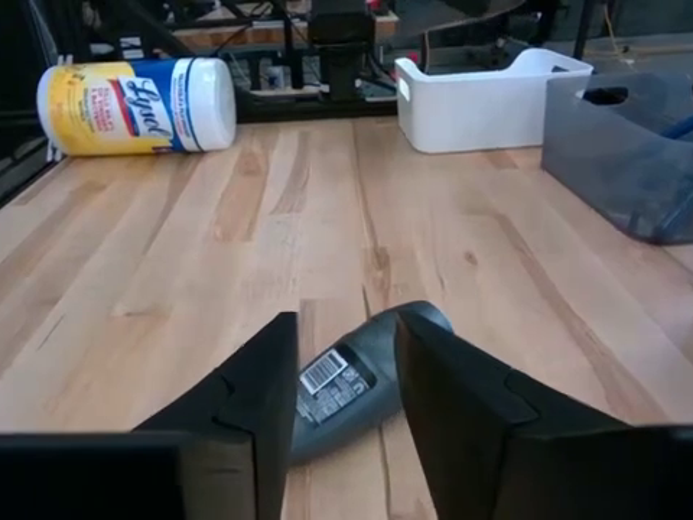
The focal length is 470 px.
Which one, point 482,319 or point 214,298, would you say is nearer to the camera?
point 482,319

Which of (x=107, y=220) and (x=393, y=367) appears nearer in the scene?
(x=393, y=367)

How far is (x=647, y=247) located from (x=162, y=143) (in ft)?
1.615

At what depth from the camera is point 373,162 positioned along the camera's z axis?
0.529 meters

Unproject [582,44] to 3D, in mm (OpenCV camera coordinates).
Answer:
(1907, -1753, 3924)

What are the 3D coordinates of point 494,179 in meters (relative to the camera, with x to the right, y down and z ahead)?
(0.146, -0.080, 0.478)

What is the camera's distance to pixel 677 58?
3.821 meters

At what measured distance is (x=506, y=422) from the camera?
6.2 cm

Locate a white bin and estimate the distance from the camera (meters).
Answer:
(487, 98), 0.514 meters

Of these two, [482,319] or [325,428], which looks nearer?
[325,428]

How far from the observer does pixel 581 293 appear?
0.324 m

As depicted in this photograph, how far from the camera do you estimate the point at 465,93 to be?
50.8cm

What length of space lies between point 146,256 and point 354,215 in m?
0.182

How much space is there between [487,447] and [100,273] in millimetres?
357

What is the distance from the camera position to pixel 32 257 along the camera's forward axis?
0.374m

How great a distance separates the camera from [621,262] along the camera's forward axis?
354 mm

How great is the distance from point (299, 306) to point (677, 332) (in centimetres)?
22.9

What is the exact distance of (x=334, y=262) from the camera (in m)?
0.362
